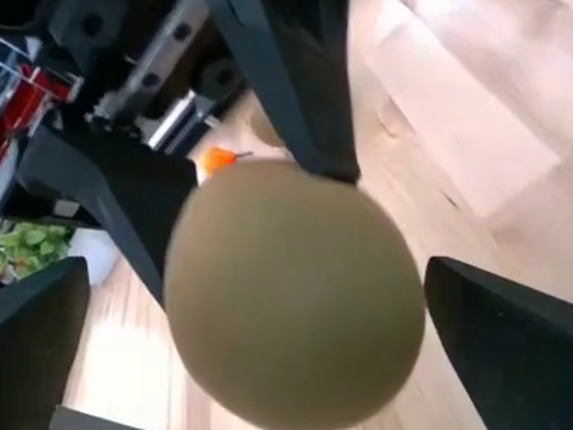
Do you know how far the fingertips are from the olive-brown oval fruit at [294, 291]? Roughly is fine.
around 3 centimetres
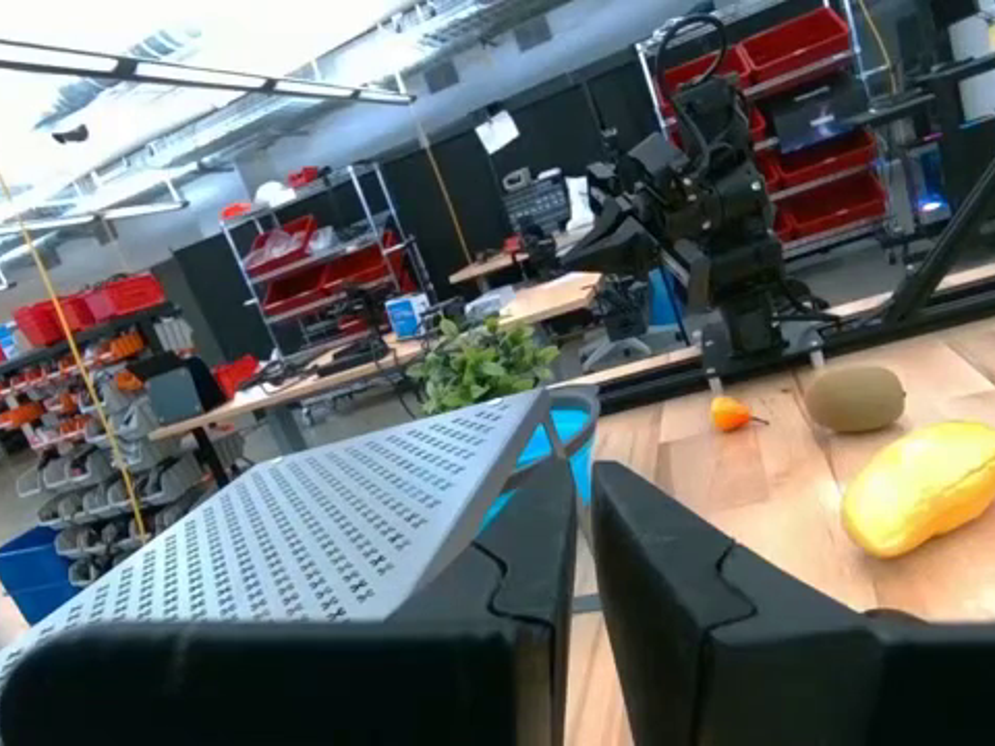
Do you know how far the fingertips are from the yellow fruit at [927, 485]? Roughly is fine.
around 35 centimetres
